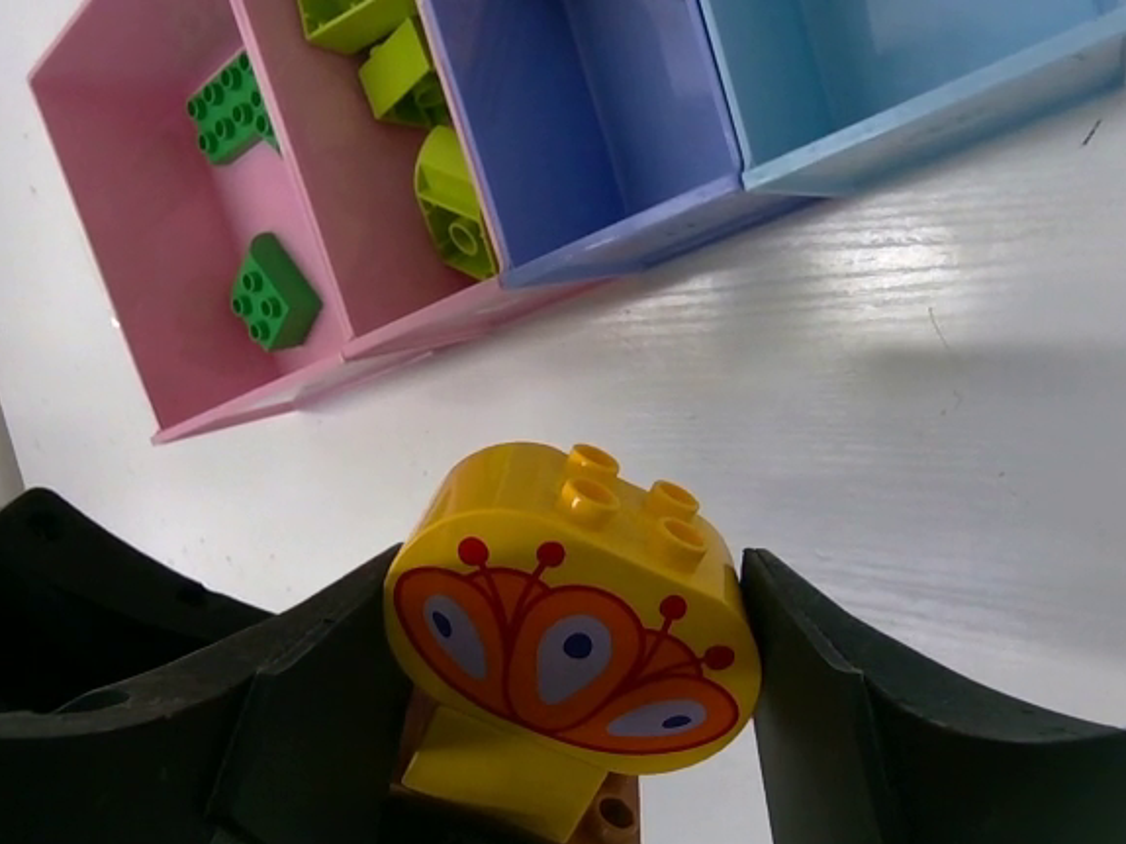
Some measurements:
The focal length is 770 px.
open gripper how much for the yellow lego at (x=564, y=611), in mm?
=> 56 mm
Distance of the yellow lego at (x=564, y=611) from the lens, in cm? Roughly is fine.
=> 12 cm
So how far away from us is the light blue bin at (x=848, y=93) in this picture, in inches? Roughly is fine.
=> 9 in
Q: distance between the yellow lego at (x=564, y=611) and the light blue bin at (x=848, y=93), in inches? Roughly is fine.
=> 7 in
